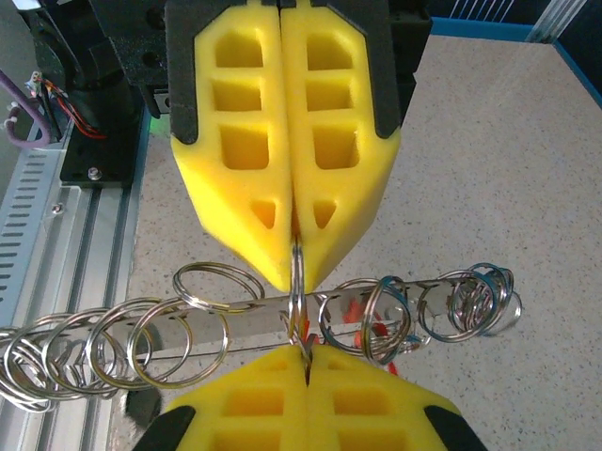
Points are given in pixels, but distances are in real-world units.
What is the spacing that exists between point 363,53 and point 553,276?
43.7cm

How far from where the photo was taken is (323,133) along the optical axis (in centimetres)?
8.3

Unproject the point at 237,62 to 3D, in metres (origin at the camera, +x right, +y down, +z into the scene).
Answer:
(-0.016, -0.040, 0.089)

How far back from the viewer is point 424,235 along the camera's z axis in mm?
419

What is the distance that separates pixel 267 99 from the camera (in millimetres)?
81

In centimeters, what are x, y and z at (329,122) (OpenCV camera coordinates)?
(0.6, -2.4, 8.1)

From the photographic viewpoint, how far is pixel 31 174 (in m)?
0.386

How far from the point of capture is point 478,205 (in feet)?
1.492

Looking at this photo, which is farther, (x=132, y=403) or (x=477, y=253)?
(x=477, y=253)

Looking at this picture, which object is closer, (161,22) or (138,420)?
(161,22)

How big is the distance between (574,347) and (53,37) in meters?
0.567

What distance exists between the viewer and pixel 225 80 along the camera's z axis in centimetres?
8.1

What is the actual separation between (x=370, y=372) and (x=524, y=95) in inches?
26.59

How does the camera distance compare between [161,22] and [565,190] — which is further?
[565,190]

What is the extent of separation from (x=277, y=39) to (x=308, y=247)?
4.9cm

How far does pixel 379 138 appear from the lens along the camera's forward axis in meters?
0.082

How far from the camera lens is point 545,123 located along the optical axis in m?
0.564

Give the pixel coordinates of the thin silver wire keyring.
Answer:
(298,283)
